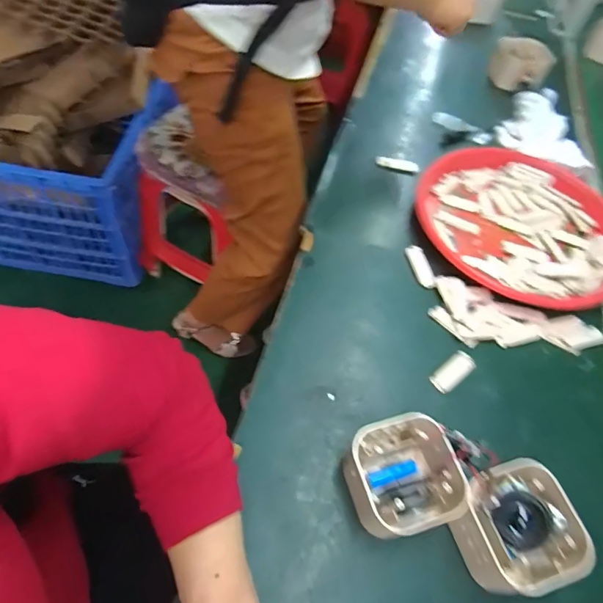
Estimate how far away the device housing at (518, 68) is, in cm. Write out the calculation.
Opposite edges: (488, 64), (555, 64)
Physical span ≈ 12.9 cm
Span in pixels = 555 - 488 = 67 px
Focal length ≈ 430 px
Depth = focal length * physical span / span in pixels = 430 * 12.9 / 67 = 82.8 cm
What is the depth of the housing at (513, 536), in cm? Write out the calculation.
Opposite edges: (489, 468), (550, 593)
Physical span ≈ 12.1 cm
Span in pixels = sqrt((550 - 489)^2 + (593 - 468)^2) = 139 px
Depth = focal length * physical span / span in pixels = 430 * 12.1 / 139 = 37.4 cm
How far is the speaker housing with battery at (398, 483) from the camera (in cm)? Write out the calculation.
Opposite edges: (385, 419), (424, 531)
Physical span ≈ 10.8 cm
Span in pixels = sqrt((424 - 385)^2 + (531 - 419)^2) = 119 px
Depth = focal length * physical span / span in pixels = 430 * 10.8 / 119 = 39.0 cm
